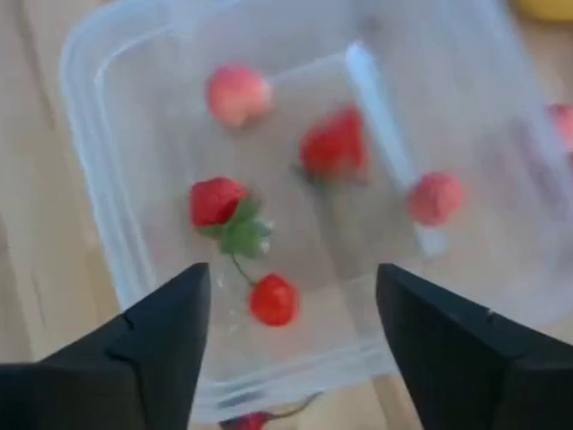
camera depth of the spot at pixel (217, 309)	20.9 cm.
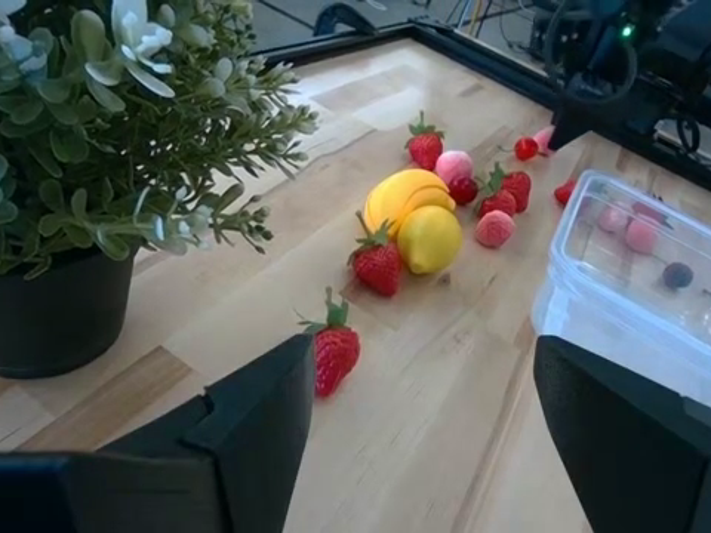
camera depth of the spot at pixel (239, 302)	25.3 cm.
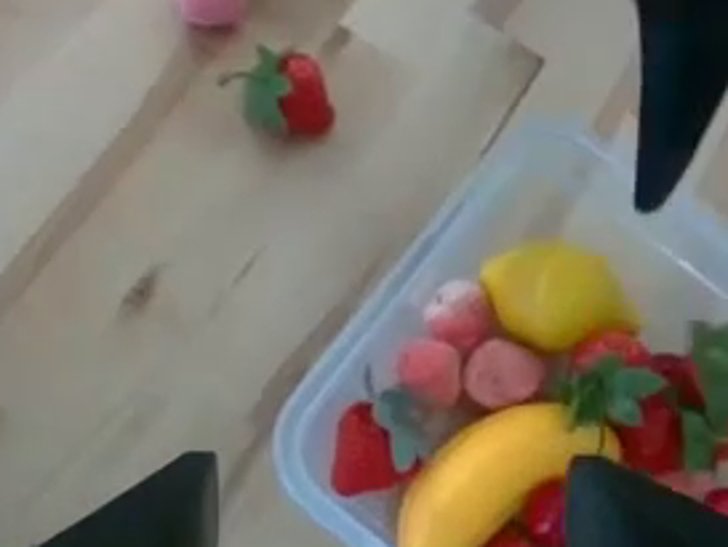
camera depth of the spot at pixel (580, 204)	38.8 cm.
